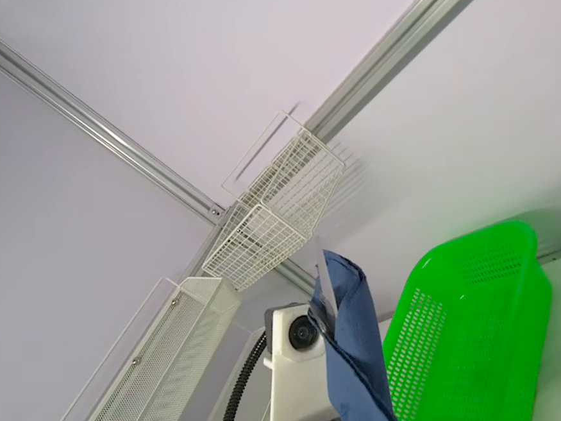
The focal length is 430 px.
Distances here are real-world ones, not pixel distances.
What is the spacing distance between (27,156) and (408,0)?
72.2 centimetres

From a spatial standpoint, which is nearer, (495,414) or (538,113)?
(495,414)

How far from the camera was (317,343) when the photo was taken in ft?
0.919

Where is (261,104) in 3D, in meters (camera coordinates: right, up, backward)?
(-0.022, 0.153, -0.690)

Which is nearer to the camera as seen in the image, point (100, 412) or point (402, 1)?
point (402, 1)

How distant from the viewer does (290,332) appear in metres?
0.278

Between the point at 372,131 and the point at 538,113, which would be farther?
the point at 372,131

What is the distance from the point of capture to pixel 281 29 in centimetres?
57.6

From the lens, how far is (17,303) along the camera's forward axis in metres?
0.787

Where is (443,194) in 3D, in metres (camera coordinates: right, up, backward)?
(0.262, 0.024, -0.650)

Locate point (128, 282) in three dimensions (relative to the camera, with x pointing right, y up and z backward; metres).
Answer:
(-0.267, -0.126, -0.863)

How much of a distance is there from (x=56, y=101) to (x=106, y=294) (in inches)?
13.99

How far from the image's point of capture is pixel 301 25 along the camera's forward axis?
55.6cm

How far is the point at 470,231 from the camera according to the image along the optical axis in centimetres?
67.6

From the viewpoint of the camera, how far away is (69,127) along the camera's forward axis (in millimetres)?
924

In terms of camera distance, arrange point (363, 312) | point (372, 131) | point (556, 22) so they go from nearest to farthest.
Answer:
point (363, 312), point (556, 22), point (372, 131)

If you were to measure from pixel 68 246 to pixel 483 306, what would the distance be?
0.725m

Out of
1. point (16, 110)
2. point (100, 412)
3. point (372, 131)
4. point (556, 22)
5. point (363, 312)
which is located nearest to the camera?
point (363, 312)

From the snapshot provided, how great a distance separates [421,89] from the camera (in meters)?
0.544

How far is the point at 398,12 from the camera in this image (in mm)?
478

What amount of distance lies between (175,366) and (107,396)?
0.134 meters

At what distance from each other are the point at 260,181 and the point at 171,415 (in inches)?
14.74

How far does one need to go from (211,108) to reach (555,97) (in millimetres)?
522
